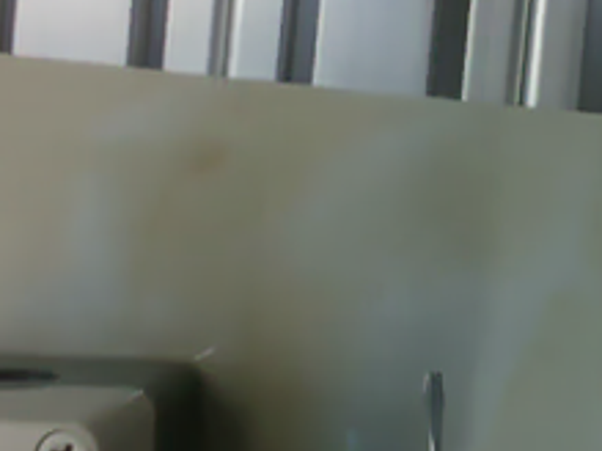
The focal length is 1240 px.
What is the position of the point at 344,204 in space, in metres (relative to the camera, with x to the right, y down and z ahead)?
(0.011, -0.005, 0.326)

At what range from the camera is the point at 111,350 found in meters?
0.34

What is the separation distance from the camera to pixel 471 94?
1.057 ft

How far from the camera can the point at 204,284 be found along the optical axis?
0.33 m

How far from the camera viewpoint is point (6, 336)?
1.119 feet

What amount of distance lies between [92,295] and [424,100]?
10.1cm

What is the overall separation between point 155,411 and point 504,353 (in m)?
0.09

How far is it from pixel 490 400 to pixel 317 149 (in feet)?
0.26

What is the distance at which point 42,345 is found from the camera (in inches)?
13.38

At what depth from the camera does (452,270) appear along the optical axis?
322 millimetres

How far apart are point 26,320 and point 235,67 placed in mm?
86

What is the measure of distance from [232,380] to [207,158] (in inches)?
2.32

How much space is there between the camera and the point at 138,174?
0.33m

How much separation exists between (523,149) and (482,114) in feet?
0.05

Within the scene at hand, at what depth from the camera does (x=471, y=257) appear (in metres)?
0.32

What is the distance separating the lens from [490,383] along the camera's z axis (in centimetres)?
32.2

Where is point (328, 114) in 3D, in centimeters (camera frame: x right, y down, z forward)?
(0.7, -2.9, 32.6)

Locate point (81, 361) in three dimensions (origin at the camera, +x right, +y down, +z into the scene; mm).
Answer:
(-56, 35, 330)
